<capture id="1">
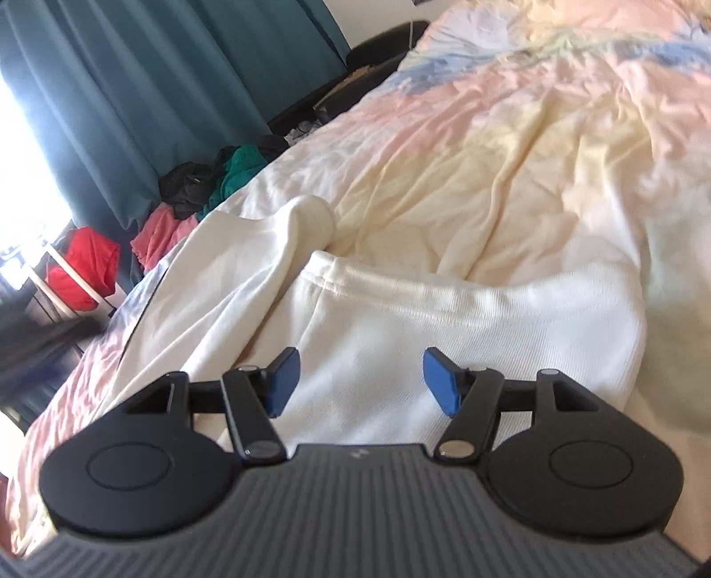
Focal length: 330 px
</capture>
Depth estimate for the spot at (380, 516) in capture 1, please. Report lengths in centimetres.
~4.1 cm
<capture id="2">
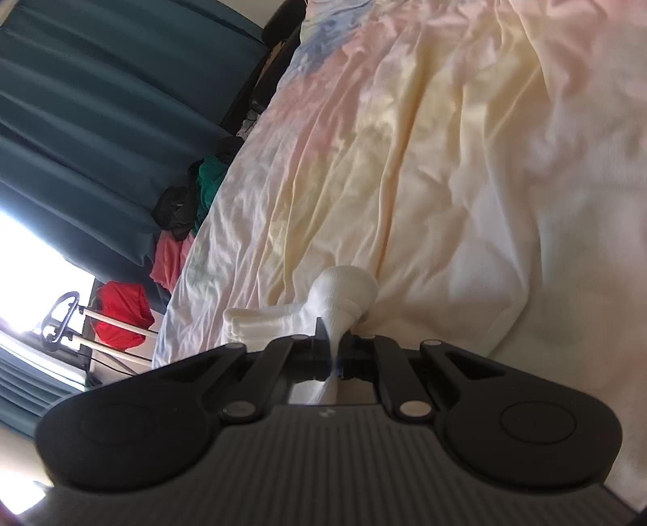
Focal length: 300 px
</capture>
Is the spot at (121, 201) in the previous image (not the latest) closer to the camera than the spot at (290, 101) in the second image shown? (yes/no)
no
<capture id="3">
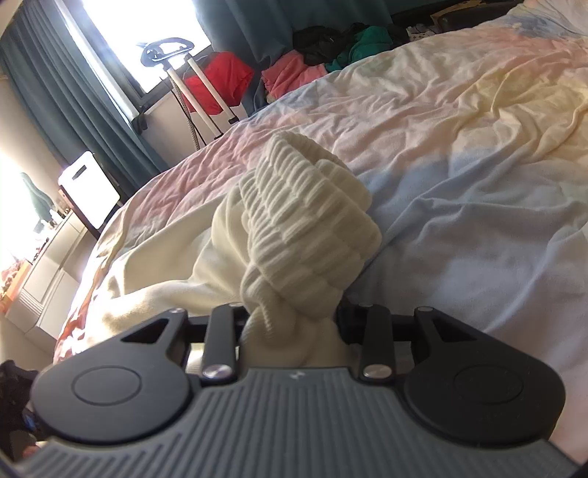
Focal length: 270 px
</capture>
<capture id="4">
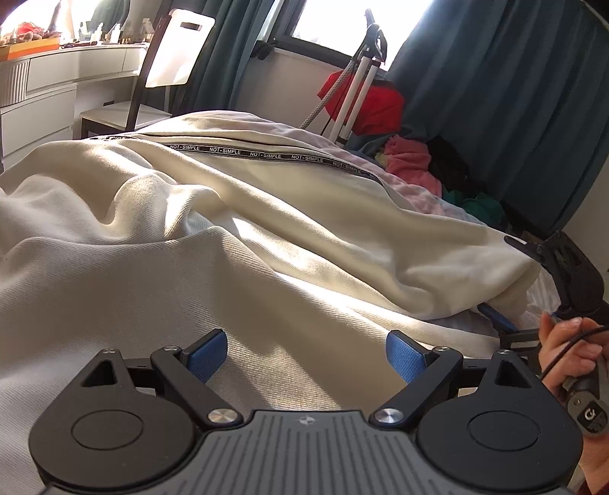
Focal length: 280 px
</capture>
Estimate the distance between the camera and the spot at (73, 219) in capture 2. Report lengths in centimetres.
~108.6 cm
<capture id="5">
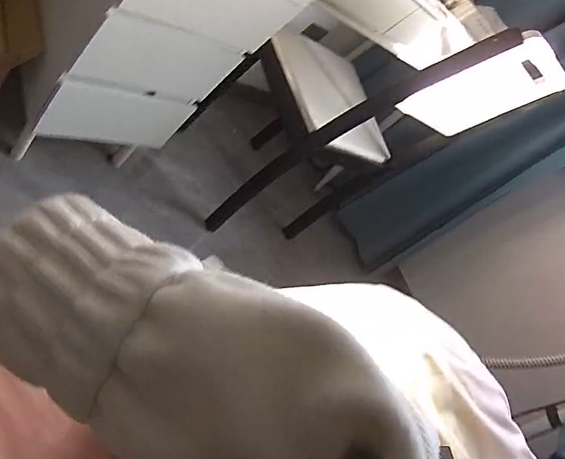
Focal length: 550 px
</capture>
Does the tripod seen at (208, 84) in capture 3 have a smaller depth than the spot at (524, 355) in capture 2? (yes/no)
no
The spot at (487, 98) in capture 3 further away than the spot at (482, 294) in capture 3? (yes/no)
yes
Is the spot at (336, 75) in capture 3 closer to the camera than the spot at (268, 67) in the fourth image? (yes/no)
yes
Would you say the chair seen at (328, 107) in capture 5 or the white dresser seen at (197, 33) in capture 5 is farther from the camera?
the chair
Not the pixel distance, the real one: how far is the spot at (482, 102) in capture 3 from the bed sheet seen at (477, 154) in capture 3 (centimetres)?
~13.3 cm
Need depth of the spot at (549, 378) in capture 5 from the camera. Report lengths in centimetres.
~149.9 cm
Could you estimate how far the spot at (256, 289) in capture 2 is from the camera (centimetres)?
~33.8 cm
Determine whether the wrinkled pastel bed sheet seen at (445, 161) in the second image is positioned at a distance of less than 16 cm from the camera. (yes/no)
no
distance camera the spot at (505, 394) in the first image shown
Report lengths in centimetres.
~8.5 cm
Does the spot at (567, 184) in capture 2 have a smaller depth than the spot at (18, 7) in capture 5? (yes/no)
yes
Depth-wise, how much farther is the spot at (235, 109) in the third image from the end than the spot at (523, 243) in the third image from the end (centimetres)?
~116.9 cm
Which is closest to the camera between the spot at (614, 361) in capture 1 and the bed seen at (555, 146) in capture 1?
the spot at (614, 361) in capture 1
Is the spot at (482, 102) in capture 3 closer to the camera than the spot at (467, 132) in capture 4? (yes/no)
yes
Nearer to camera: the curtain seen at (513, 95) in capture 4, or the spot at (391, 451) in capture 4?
the spot at (391, 451) in capture 4
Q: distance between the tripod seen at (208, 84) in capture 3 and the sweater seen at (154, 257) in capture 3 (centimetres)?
~114.3 cm
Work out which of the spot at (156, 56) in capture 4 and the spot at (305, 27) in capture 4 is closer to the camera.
the spot at (156, 56) in capture 4
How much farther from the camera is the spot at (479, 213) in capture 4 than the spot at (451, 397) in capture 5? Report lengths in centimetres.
56.1 cm
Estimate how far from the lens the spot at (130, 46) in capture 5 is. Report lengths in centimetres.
~98.0 cm
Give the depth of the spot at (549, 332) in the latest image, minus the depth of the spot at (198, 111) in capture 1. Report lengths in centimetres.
33.1 cm
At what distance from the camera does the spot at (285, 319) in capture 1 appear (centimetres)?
~24.4 cm
